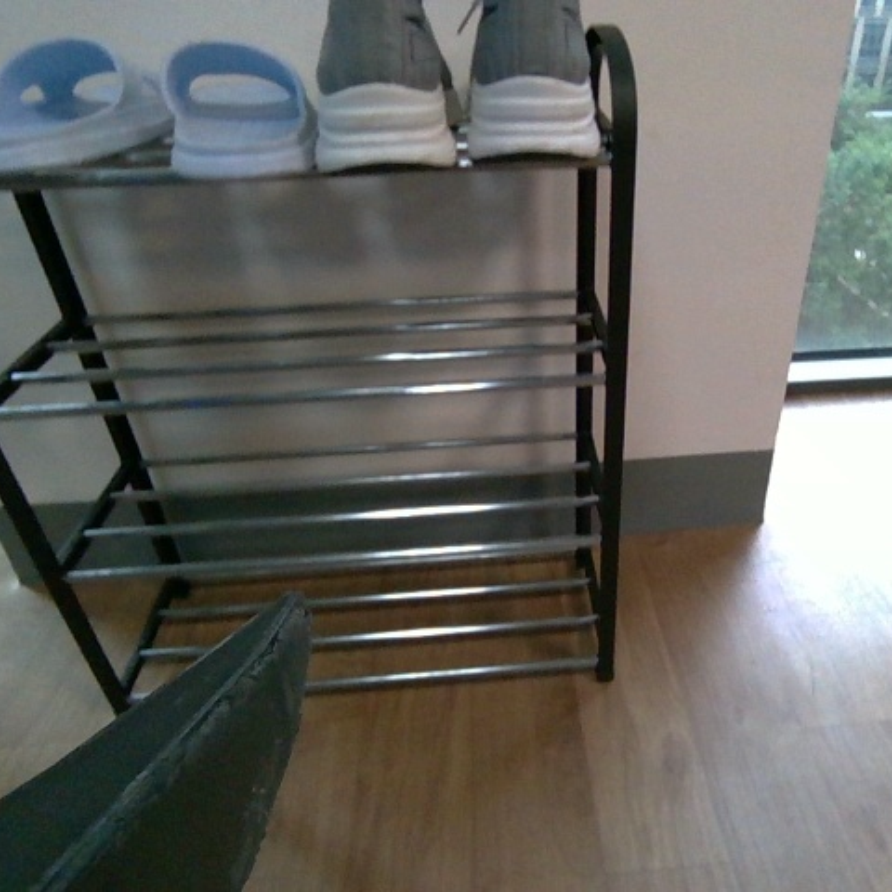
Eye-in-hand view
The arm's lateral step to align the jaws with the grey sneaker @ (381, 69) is 4.3 inches to the left.
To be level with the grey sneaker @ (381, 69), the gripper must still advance 15.7 inches.
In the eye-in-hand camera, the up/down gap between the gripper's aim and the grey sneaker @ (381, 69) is 2.0 inches up.
